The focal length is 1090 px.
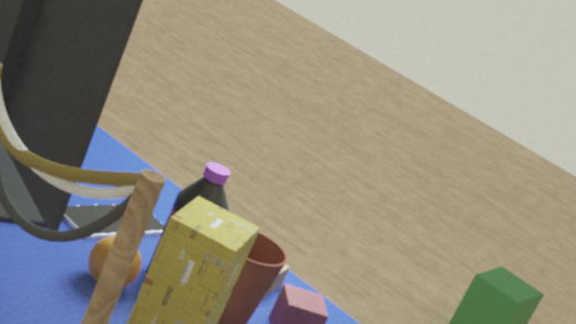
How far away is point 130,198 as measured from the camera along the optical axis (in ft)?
2.99

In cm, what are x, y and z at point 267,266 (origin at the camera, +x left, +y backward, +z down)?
(2.3, -124.2, 11.9)

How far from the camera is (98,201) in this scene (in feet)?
4.83

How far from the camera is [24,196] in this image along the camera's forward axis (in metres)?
1.37

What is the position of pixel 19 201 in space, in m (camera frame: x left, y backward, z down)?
(0.338, -1.355, 0.050)

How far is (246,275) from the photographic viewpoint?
1.24 meters

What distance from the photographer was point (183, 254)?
1040 millimetres

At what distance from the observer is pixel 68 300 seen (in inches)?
47.60

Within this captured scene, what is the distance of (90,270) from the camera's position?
1.26 meters

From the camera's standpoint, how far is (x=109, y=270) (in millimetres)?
924

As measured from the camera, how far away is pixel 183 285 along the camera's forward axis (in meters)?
1.05
